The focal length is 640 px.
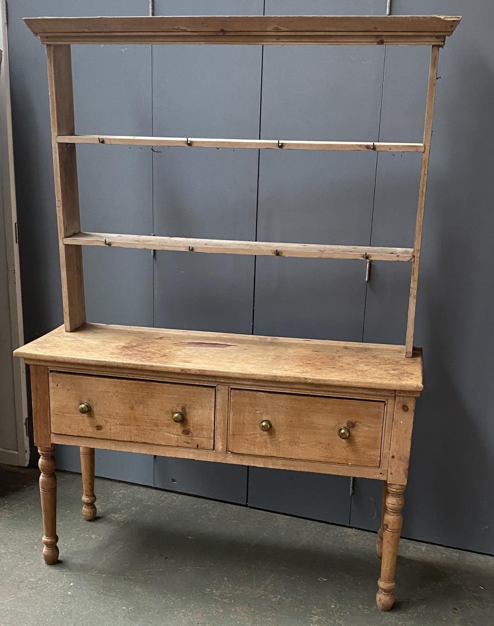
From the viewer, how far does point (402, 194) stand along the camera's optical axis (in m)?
2.51

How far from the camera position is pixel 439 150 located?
243 centimetres

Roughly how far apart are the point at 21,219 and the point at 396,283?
176cm

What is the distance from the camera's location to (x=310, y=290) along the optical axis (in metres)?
2.69

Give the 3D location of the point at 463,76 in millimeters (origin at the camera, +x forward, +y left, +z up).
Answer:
(2347, -792, 864)

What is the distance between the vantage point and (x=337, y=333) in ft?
8.83

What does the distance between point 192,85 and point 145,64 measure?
0.23 m

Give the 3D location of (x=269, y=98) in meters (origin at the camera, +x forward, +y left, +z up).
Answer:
(2.56, -0.09, 0.86)

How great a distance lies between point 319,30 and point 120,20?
0.67 m

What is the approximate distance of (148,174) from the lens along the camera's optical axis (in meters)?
2.78

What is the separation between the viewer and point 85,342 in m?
2.43

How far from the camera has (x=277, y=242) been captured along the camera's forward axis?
2655mm

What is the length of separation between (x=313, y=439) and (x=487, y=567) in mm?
1042

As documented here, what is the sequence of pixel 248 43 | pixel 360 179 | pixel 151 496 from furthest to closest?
pixel 151 496, pixel 360 179, pixel 248 43

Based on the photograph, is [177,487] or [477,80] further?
[177,487]

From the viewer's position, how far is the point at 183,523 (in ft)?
9.24

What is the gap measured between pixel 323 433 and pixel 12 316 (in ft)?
5.68

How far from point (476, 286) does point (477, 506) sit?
92 cm

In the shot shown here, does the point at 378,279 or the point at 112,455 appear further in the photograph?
the point at 112,455

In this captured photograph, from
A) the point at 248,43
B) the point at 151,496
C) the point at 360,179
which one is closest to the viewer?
the point at 248,43

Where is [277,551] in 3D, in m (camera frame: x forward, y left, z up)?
(2.65, -0.13, -0.99)

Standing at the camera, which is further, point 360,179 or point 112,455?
point 112,455

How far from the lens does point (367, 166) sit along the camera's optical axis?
2519 mm
